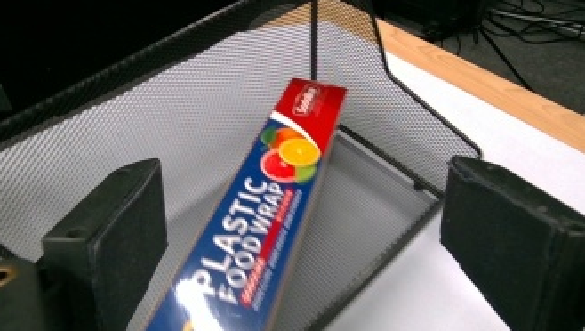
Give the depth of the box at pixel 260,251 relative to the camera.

~20.7 cm.

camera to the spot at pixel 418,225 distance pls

~27.6 cm.

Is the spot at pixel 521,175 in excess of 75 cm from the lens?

Nope.

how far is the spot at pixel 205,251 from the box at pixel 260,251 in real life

~2.9 cm.

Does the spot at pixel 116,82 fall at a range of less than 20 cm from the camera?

Nope.

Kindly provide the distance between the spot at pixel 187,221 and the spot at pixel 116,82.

~14.6 cm.

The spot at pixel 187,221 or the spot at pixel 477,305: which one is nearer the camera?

The spot at pixel 477,305.

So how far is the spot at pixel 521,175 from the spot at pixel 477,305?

~14.0 cm.

